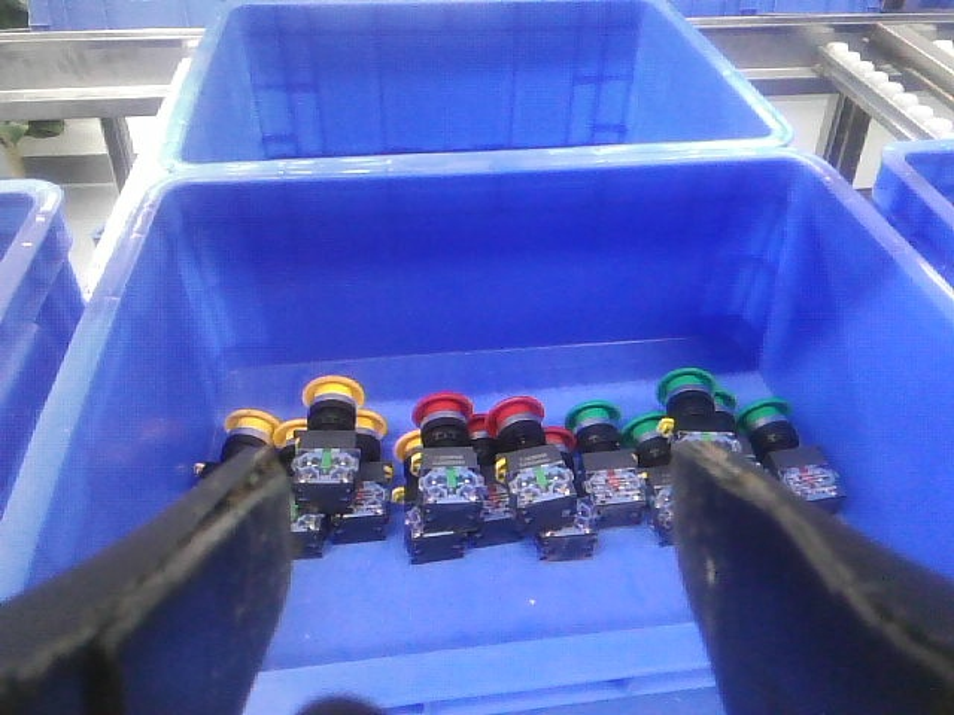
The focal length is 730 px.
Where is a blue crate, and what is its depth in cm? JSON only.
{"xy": [292, 81], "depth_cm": 72.5}
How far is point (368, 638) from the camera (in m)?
0.397
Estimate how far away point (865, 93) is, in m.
1.064
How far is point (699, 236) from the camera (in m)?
0.510
